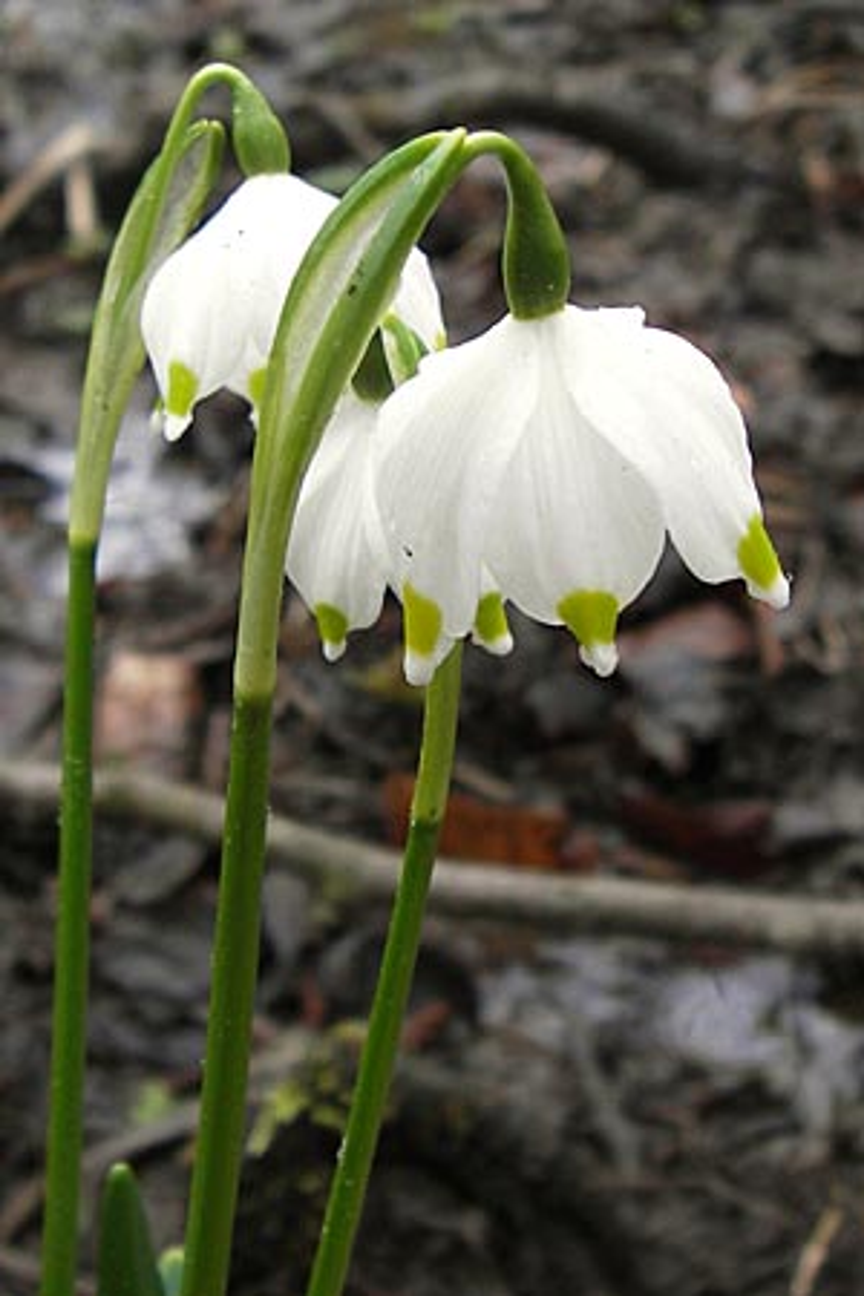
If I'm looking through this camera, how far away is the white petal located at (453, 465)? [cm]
Somewhere near 20.2 centimetres.
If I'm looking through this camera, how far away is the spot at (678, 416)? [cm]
Somewhere near 20.3 centimetres.
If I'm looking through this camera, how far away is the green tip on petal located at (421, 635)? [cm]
Somewhere near 20.4 centimetres.
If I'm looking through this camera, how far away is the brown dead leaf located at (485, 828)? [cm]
Somewhere near 36.7 centimetres.
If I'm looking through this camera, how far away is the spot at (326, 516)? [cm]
Somewhere near 22.2 centimetres.
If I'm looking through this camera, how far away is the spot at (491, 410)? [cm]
Somewhere near 20.4 centimetres.
